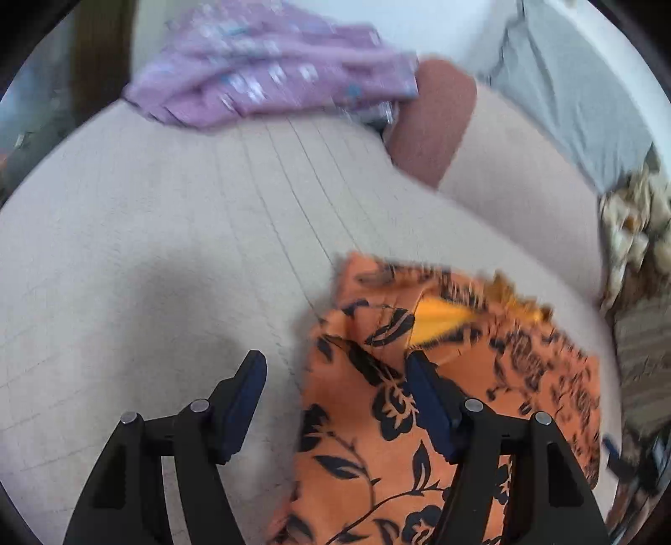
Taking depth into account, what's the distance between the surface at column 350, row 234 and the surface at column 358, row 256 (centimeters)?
4.3 cm.
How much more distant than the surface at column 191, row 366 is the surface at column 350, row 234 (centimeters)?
10.2 cm.
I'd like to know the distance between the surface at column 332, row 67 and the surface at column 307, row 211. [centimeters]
25.0 cm.
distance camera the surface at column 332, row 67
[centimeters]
27.0 cm.
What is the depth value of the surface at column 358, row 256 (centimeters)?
20.1 cm.
